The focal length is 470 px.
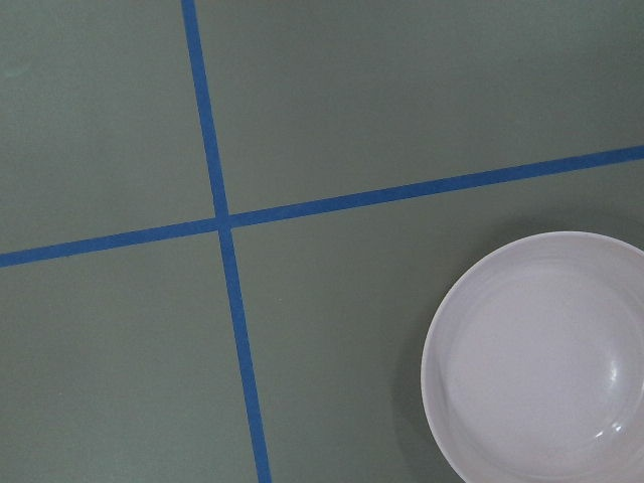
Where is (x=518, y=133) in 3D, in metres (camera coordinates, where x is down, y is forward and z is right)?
(-0.081, 0.345, 0.145)

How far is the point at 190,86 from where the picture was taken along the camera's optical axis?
14.02 inches

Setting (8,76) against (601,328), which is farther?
(8,76)

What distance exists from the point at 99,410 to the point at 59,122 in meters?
0.224

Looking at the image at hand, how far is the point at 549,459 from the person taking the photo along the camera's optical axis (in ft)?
1.104

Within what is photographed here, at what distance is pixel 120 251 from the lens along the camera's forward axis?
0.358 m

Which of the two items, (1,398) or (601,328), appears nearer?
(601,328)

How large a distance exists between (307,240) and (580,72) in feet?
0.775

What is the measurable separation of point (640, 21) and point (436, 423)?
32.8 centimetres

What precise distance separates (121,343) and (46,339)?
0.059 m

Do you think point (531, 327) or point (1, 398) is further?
point (1, 398)

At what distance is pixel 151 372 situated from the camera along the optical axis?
356mm

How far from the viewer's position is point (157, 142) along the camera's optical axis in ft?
1.171

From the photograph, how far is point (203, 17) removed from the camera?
1.168ft

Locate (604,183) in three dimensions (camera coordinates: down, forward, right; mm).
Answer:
(-44, 341, 207)

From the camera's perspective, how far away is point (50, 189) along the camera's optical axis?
360 millimetres

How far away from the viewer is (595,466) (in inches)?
13.13

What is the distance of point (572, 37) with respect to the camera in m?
0.343

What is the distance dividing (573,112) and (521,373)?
0.195m

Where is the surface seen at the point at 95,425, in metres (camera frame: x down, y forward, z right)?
(0.140, 0.358, -0.174)

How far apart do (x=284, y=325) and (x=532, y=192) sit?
209 millimetres
